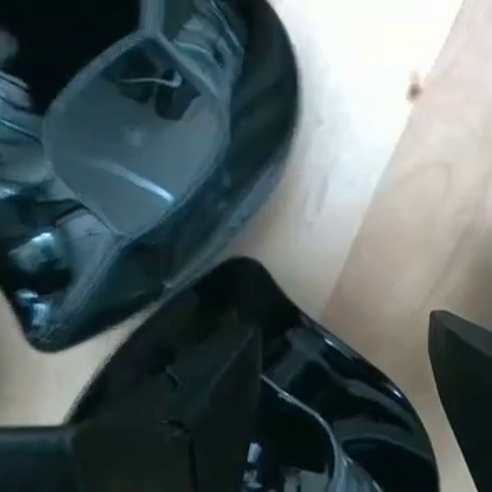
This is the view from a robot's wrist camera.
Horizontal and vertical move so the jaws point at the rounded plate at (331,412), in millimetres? 3 millimetres left, then 14 millimetres down
